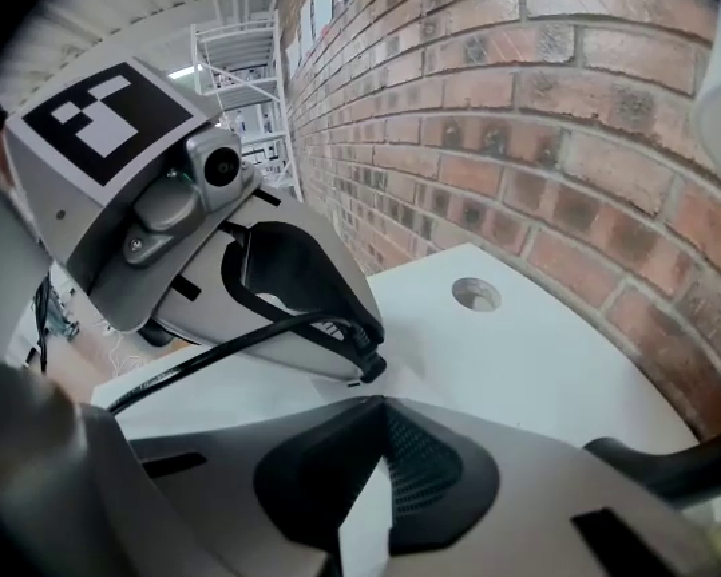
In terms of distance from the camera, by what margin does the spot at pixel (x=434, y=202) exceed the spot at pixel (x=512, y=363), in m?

Approx. 0.20 metres

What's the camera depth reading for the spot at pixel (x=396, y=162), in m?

Approx. 0.39 metres

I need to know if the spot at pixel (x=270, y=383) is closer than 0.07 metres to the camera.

No

